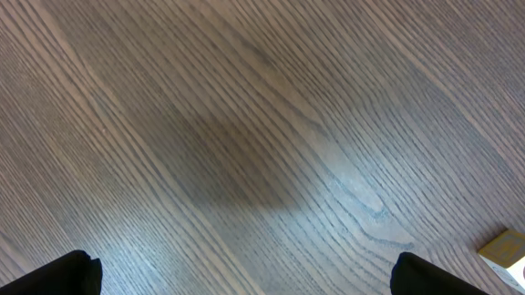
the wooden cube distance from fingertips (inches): 8.9
